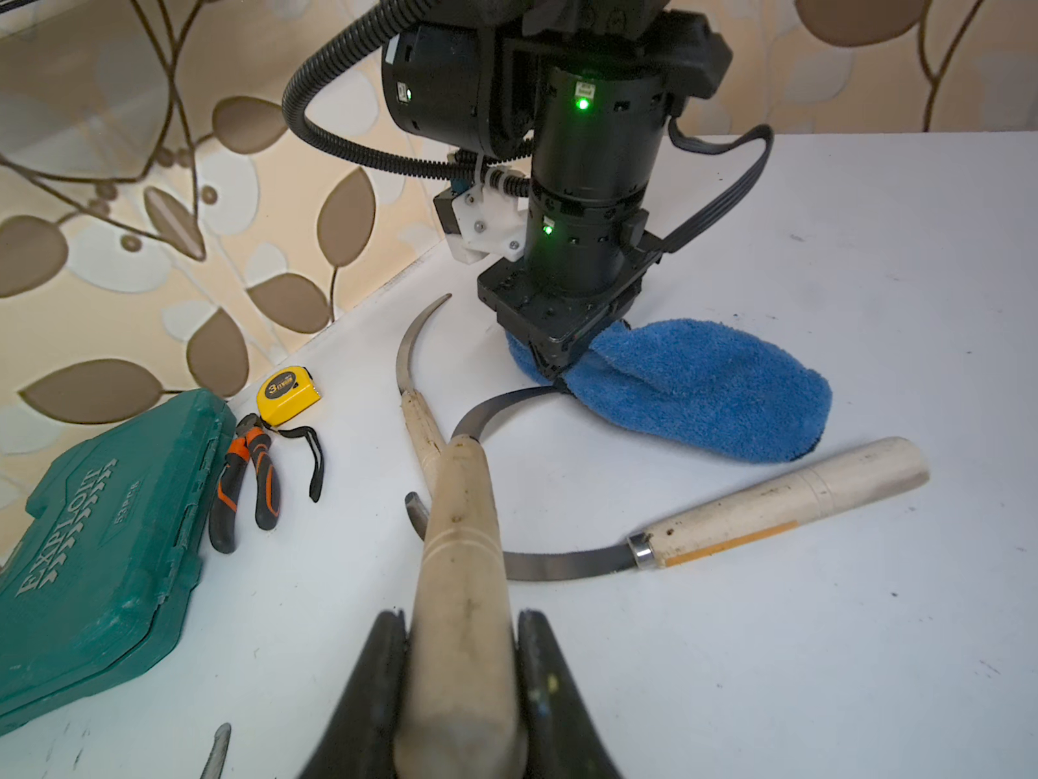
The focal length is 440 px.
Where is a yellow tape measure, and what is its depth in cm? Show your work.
Position in the image: (288, 393)
Endpoints: (259, 412), (311, 377)
Span in pixels = sqrt((311 - 259)^2 + (412 - 377)^2) = 63 px
Physical span: about 5.9 cm
Distance = focal length * physical span / span in pixels = 440 * 5.9 / 63 = 41.2 cm
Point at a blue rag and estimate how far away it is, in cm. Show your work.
Position in the image: (686, 380)
Endpoints: (682, 442), (715, 322)
Span in pixels = sqrt((715 - 682)^2 + (442 - 322)^2) = 124 px
Physical span: about 6.6 cm
Distance = focal length * physical span / span in pixels = 440 * 6.6 / 124 = 23.4 cm
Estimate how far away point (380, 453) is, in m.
0.360
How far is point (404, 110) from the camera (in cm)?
21.2
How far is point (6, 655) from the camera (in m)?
0.283
